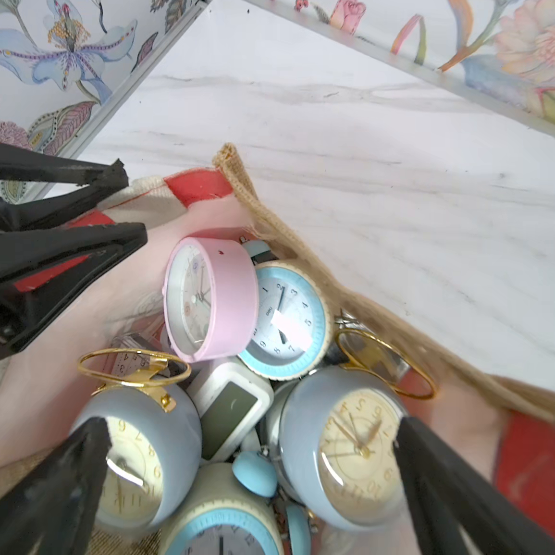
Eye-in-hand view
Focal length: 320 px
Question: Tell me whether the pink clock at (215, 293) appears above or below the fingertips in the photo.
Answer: Above.

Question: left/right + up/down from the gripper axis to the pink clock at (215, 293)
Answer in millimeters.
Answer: Left 24 millimeters, down 21 millimeters.

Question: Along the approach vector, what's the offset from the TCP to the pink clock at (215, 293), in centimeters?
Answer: Around 10.6 centimeters.

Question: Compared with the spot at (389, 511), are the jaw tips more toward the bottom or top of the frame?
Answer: Top.

